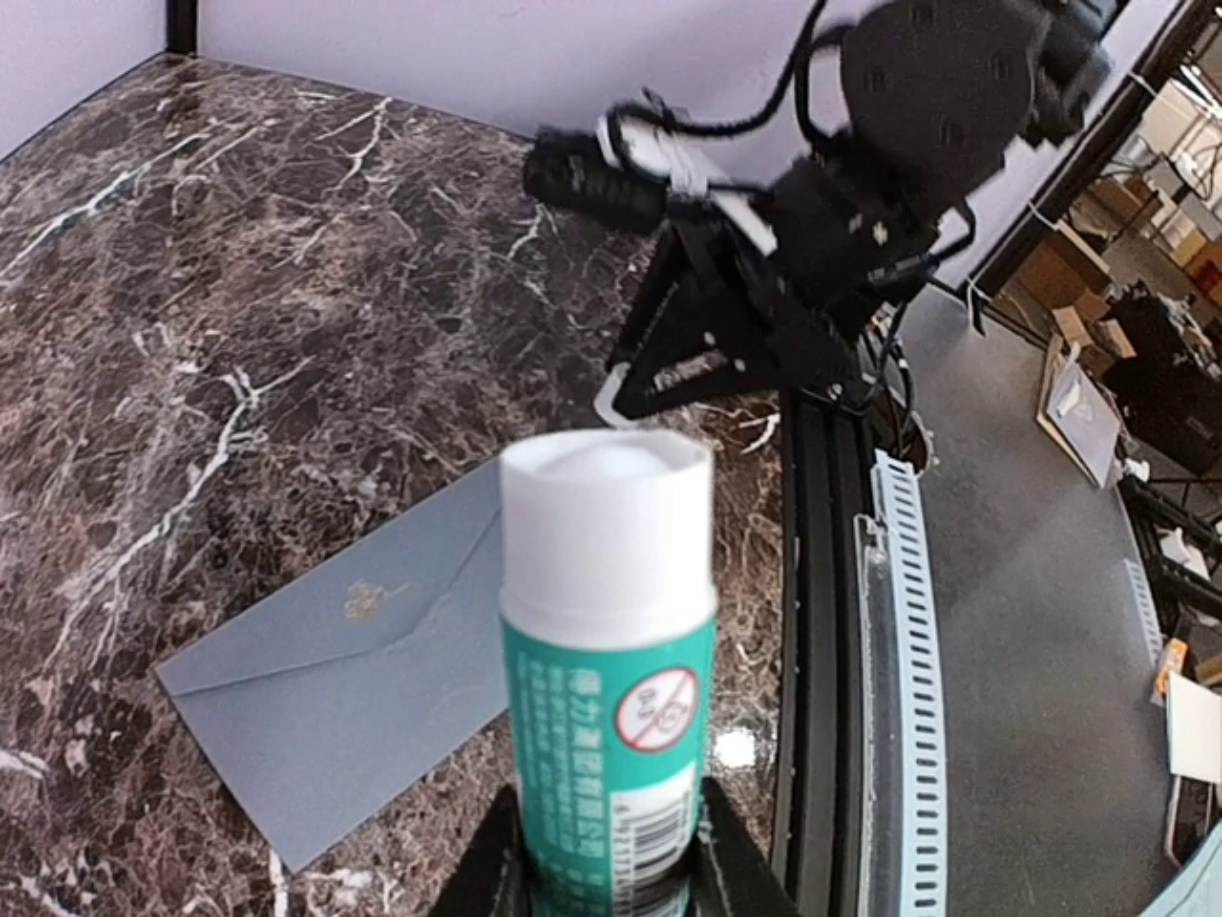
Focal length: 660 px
Q1. Of left or right, which half of the picture contains the envelope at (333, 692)?
(1) left (2) right
A1. (1) left

Q2. If the lens is focused on the white cap at (608, 507), should I tell the photographer to turn the focus nearer or farther to sharpen the envelope?
(1) nearer (2) farther
A2. (2) farther

Q3. Which would be the incorrect pick if the instruction was 'take the one on the right in this view', the envelope or the white cap at (608, 507)?
(1) the white cap (2) the envelope
A3. (2) the envelope

